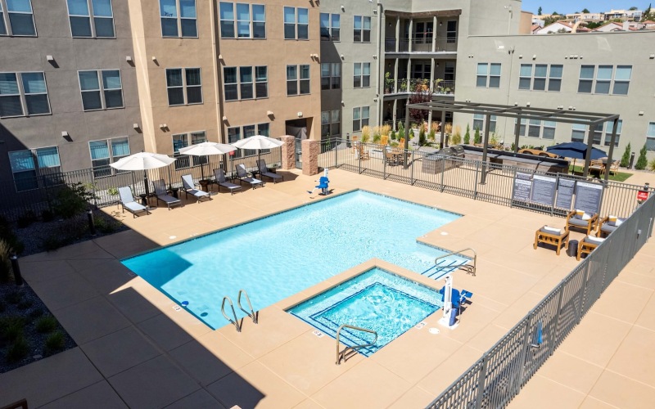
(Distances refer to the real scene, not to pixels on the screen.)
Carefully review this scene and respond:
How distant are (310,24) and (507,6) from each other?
1712 centimetres

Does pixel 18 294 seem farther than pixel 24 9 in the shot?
No

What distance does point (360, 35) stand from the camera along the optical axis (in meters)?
31.7

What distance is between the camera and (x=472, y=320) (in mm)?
11406

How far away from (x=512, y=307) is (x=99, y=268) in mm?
11834

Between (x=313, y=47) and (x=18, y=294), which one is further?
(x=313, y=47)

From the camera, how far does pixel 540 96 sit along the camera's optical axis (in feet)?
97.3

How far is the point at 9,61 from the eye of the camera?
17.9 metres

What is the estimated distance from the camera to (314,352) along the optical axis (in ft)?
33.6

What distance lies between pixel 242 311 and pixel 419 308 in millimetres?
4603

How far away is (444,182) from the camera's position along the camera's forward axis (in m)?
23.1

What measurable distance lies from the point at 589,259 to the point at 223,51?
18770mm

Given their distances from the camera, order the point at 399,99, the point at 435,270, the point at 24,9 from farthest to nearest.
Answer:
the point at 399,99 > the point at 24,9 > the point at 435,270

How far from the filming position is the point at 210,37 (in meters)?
22.6

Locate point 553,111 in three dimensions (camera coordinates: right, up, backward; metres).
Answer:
(10.66, 4.37, -22.39)

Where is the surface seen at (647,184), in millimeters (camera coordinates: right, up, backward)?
(11216, 704, -16688)

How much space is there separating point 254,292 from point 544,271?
8544mm

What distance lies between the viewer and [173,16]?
21.3 metres

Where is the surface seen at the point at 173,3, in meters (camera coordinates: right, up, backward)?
(-6.85, 8.92, -21.11)

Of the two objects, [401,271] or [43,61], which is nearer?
[401,271]

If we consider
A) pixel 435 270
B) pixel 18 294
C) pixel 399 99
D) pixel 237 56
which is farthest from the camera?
pixel 399 99

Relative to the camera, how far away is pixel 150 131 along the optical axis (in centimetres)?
2166

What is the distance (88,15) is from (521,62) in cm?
2454
